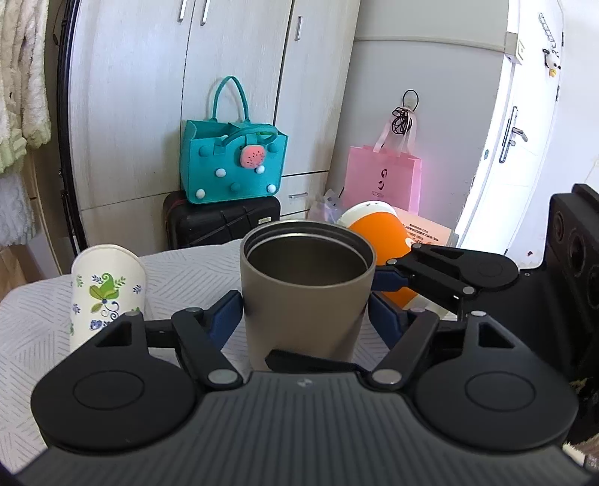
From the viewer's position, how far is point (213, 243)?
2.495 feet

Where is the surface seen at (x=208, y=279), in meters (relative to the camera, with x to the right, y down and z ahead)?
(-0.093, 0.048, 0.265)

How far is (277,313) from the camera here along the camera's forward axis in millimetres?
126

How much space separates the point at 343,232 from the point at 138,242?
85.8 centimetres

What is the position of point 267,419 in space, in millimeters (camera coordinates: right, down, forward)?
(-7, 36, 45)

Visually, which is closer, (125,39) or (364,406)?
(364,406)

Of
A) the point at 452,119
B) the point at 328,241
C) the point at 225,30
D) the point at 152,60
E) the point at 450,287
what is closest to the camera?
the point at 450,287

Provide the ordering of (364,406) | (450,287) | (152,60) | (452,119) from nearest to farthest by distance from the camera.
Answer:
(364,406) < (450,287) < (152,60) < (452,119)

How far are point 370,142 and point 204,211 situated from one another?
71.8 cm

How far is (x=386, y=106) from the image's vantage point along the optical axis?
979mm

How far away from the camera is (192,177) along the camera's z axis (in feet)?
2.245

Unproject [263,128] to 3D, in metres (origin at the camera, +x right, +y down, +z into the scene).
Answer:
(-0.101, -0.270, 0.699)

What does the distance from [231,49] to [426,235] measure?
79.0 centimetres

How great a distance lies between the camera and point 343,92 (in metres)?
1.105

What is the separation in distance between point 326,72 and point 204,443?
46.33 inches

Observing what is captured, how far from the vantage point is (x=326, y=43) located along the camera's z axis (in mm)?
914

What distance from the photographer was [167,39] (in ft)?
1.903

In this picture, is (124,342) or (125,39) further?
(125,39)

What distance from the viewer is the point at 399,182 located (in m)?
0.906

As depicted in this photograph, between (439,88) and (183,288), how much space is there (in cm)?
95.4

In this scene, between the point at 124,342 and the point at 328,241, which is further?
the point at 328,241

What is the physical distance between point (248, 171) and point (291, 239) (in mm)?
624

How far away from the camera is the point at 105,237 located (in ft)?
2.386
